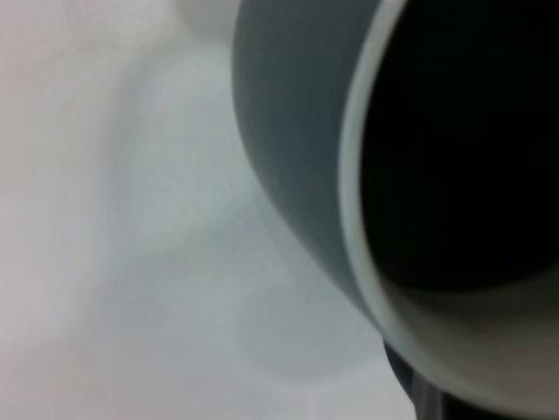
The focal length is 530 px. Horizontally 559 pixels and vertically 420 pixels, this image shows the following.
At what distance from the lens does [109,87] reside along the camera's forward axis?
5.95 inches

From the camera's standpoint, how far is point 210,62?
0.153 m

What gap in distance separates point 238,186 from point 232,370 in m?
0.071

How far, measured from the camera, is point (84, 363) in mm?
183

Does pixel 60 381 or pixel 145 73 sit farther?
pixel 60 381

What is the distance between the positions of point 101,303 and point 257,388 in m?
0.066

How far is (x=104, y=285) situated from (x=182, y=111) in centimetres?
6.3

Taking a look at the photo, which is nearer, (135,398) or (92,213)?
(92,213)

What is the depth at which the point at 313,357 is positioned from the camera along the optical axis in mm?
198

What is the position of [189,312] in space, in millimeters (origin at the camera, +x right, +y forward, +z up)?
(-29, 182, -34)

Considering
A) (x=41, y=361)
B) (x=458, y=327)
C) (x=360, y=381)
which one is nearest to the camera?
(x=458, y=327)

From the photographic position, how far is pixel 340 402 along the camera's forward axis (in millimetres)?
207

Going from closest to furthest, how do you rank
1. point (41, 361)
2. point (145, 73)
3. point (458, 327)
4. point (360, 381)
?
point (458, 327) → point (145, 73) → point (41, 361) → point (360, 381)

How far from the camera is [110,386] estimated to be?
0.188 metres

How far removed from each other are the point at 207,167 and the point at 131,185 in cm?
2.4

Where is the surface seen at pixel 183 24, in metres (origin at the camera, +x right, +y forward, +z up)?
(-0.025, 0.148, 0.053)

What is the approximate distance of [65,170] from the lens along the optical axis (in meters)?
0.158

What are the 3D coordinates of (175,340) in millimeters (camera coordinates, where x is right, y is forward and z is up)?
(-34, 186, -44)

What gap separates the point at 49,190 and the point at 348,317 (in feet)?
0.359

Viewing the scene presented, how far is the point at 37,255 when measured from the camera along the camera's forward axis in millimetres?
166

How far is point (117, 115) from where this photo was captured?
0.154 metres

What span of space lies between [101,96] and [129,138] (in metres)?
0.014
